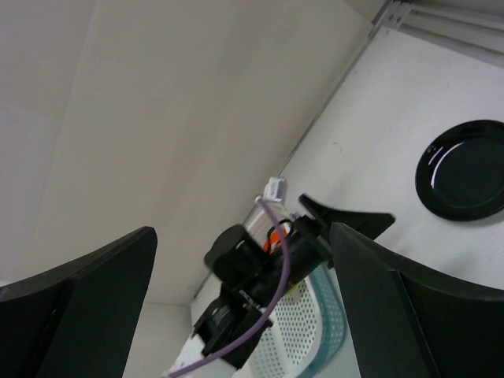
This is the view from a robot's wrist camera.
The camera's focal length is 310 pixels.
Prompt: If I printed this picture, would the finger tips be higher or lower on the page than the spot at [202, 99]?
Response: lower

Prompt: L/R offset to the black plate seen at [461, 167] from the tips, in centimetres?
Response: 30.8 right

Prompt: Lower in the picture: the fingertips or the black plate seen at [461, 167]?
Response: the fingertips

